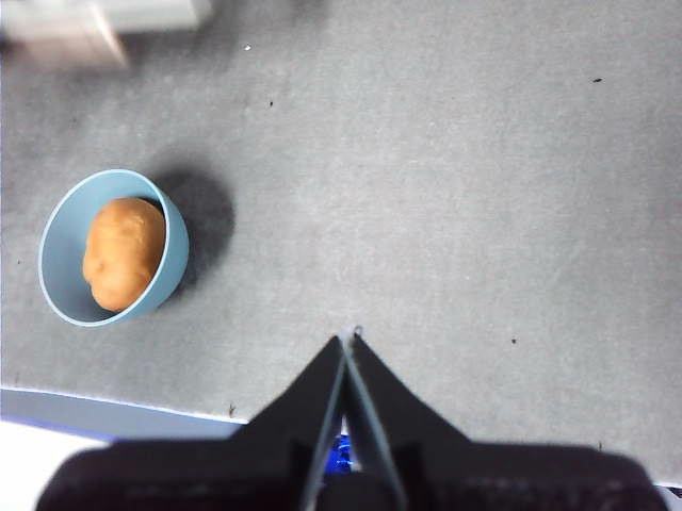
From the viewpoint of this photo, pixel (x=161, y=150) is 43.7 cm away.
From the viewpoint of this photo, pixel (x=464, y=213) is 34.0 cm away.
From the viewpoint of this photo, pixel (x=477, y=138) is 34.8 cm away.
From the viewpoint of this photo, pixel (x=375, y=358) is 11.4 cm away.
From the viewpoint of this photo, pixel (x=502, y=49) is 35.7 cm away.
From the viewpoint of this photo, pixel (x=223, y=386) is 37.0 cm away.
